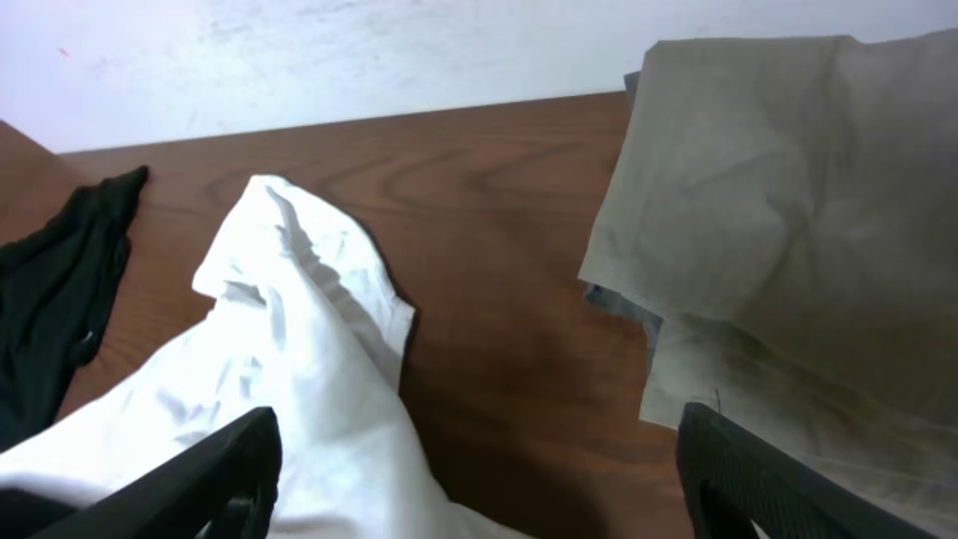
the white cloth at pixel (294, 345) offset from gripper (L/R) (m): 0.167 to the left
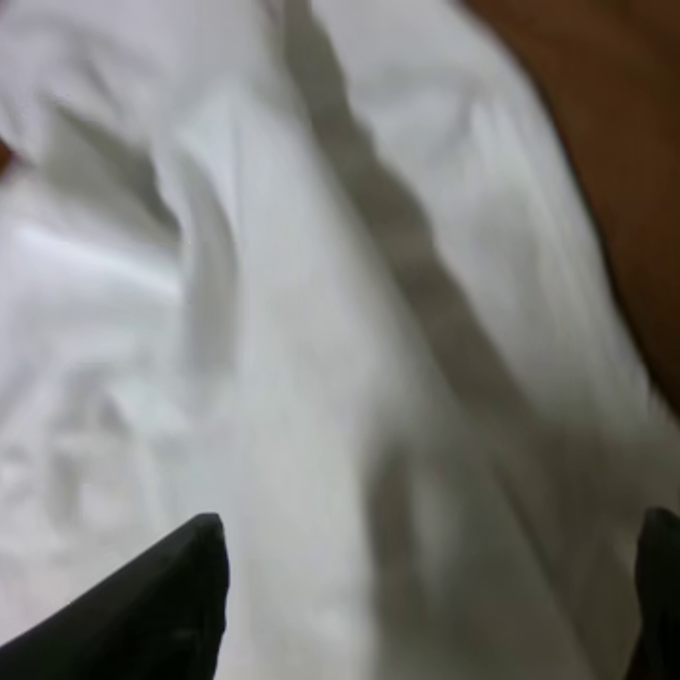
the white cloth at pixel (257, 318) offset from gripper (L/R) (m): 0.054 to the left
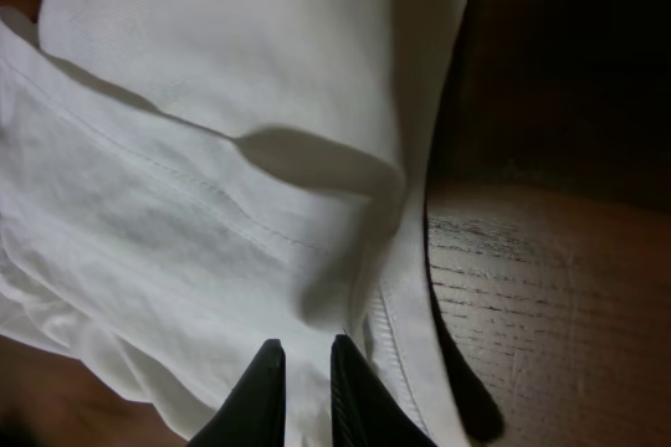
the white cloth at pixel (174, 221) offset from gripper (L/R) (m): 0.047 to the left
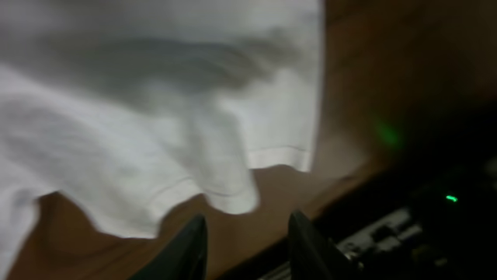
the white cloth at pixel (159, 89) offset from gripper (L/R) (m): 0.039 to the left
